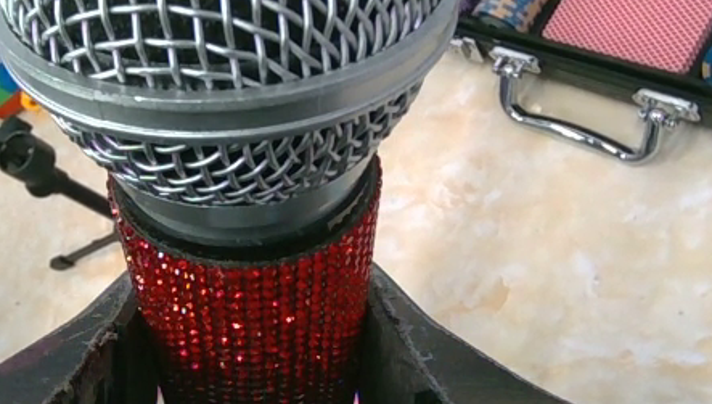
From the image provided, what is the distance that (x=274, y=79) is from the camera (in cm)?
6.4

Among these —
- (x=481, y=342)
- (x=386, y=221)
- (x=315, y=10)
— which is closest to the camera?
(x=315, y=10)

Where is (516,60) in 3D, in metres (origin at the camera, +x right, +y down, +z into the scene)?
(0.100, -0.089, 0.446)

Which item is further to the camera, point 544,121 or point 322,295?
point 544,121

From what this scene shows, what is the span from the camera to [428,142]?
496 mm

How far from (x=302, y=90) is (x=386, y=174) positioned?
438mm

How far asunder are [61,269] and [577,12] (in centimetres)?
48.0

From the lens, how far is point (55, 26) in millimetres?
62

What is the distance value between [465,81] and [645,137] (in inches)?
5.35

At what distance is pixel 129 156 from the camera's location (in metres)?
0.069

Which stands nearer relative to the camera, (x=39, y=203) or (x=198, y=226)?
(x=198, y=226)

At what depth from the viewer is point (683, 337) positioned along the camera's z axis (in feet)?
1.254

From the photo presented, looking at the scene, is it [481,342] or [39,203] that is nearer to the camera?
[481,342]

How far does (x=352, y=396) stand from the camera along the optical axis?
0.417 feet

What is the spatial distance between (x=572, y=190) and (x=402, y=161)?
0.389 feet

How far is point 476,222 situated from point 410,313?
352mm

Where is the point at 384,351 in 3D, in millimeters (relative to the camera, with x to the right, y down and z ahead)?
(4, 23, 108)

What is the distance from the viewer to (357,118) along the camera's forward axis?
0.234 ft

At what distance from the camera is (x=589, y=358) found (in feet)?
1.306

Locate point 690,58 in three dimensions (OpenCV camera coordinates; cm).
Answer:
(19.0, -8.2, 41.5)

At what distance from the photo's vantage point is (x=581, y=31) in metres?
0.451

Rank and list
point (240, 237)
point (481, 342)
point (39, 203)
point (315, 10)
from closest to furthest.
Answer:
1. point (315, 10)
2. point (240, 237)
3. point (481, 342)
4. point (39, 203)
